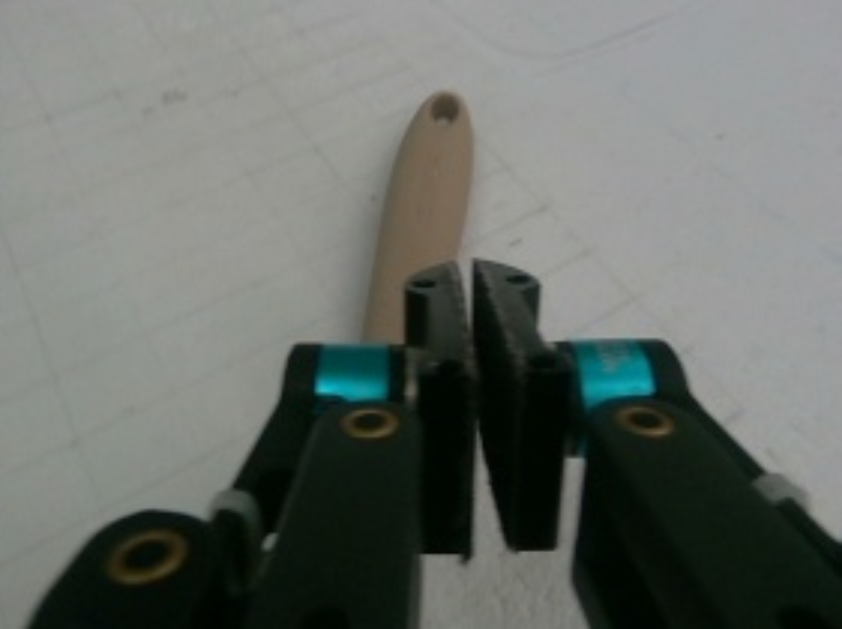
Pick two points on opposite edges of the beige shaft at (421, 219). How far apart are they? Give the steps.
Physical span: about 2.2 cm
Endpoints: (386, 212), (462, 227)
Apparent span = sqrt((462 - 386)^2 + (227 - 212)^2) = 77 px
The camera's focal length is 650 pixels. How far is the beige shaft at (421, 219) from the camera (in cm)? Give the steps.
Depth = focal length * physical span / apparent span = 650 * 2.2 / 77 = 18.6 cm
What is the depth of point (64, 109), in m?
0.22
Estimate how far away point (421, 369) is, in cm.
7.7
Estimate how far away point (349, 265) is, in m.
0.18
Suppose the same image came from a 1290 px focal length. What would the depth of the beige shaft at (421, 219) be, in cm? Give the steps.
Depth = focal length * physical span / apparent span = 1290 * 2.2 / 77 = 36.9 cm
